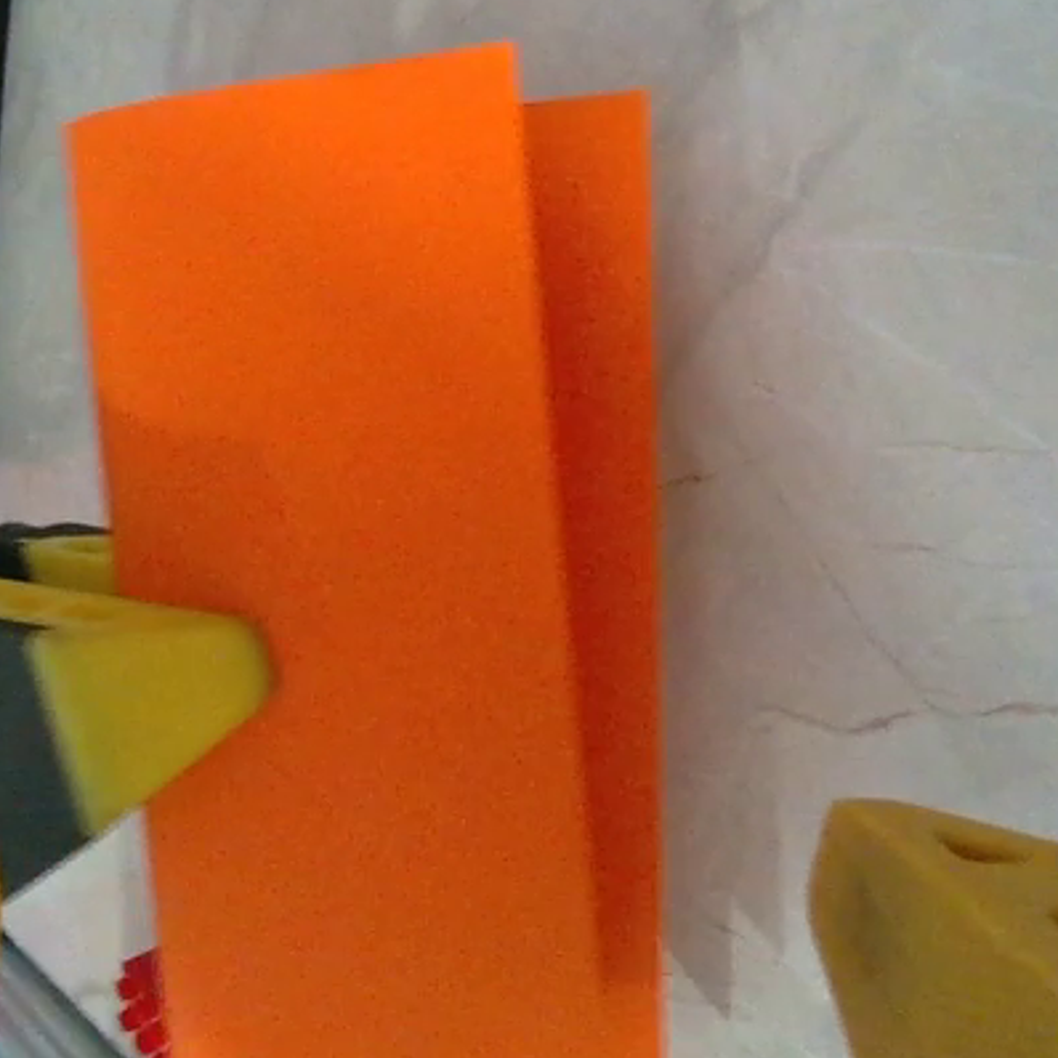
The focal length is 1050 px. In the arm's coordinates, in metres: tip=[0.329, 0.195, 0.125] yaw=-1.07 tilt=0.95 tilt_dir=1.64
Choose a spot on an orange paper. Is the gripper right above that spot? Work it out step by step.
Orange paper: at (309, 261)
Going straight down, the gripper lands at: (968, 640)
Gap right in the picture ≈ -0.076 m
Gap up in the picture ≈ 0.061 m
Picture right, in the arm's axes = (cos(yaw), sin(yaw)) = (cos(-1.07), sin(-1.07)) = (0.480, -0.877)
Picture up, in the arm's axes = (-sin(yaw), cos(yaw)) = (0.877, 0.480)
Move = gap right × picture right + gap up × picture up = -0.076 × (0.480, -0.877) + 0.061 × (0.877, 0.480) = (0.017, 0.096) m
Goal = tip + move = (0.329, 0.195) + (0.017, 0.096) = (0.346, 0.291) m
Distance to move = √(0.017² + 0.096²) = 0.097 m
Lined up (within 0.02 m)? 0.097 ≥ 0.02, so no
